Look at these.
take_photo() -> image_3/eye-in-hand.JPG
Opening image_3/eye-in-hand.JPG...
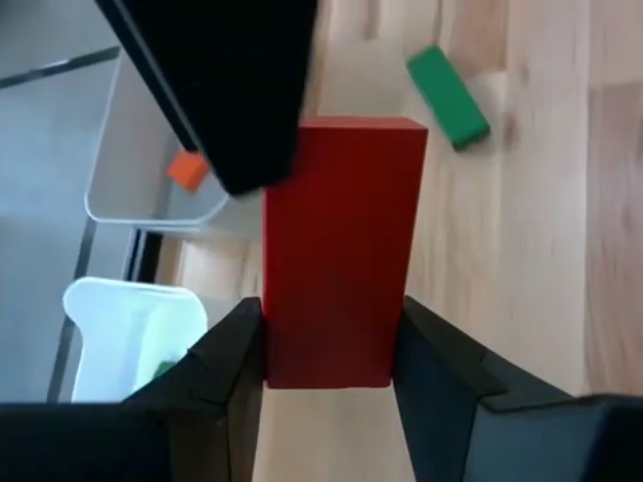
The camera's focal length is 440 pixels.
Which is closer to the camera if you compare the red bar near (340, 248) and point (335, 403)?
red bar near (340, 248)

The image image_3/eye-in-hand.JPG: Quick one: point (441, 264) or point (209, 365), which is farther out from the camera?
point (441, 264)

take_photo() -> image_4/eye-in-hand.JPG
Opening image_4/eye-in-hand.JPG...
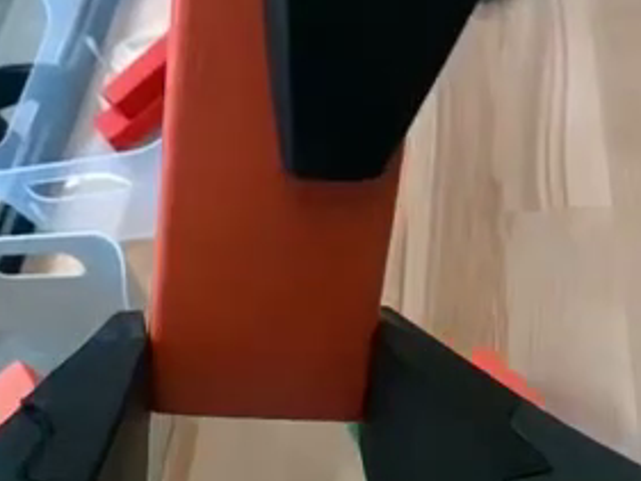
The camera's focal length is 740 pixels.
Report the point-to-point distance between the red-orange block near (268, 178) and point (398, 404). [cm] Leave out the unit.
3.0

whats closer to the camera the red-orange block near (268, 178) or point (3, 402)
red-orange block near (268, 178)

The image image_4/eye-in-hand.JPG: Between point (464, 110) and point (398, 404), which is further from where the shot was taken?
point (464, 110)

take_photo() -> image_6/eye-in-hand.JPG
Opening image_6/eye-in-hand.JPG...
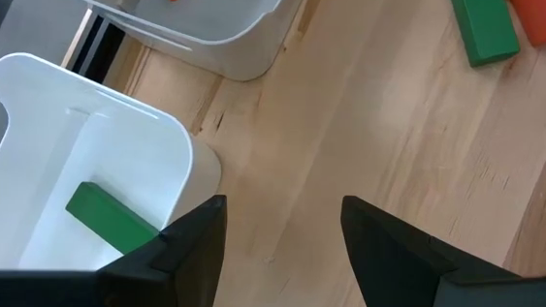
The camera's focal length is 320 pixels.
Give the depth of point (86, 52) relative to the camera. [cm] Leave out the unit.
23.7

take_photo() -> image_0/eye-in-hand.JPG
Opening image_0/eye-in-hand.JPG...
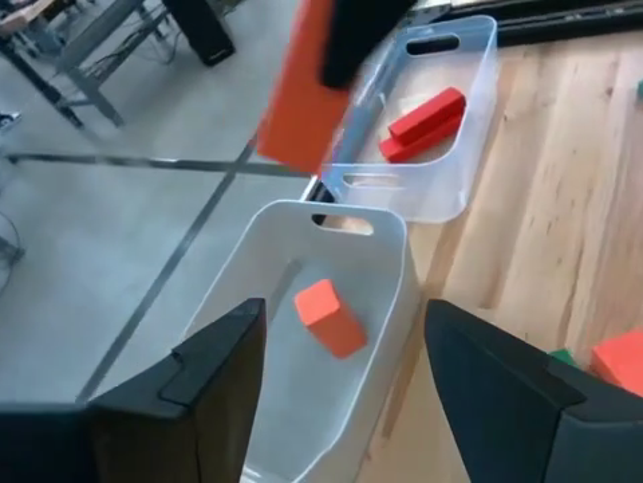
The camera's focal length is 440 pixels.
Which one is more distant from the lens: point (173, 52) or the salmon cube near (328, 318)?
point (173, 52)

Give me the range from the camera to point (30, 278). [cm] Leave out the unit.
227.6

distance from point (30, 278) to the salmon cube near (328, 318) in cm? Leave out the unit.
252.4

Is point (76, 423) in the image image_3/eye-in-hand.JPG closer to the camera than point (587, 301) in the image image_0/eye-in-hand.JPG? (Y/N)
Y

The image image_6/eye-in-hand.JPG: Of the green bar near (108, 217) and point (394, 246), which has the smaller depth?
point (394, 246)

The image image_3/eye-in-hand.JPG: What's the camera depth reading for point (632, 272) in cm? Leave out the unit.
23.3

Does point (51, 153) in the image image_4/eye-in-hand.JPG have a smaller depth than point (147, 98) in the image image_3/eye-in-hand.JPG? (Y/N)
N

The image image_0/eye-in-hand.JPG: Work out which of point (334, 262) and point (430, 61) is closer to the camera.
point (334, 262)

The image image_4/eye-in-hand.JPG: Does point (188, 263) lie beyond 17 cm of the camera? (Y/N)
N

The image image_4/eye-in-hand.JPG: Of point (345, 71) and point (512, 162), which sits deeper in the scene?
point (512, 162)

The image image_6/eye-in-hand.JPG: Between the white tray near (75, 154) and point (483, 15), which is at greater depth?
white tray near (75, 154)

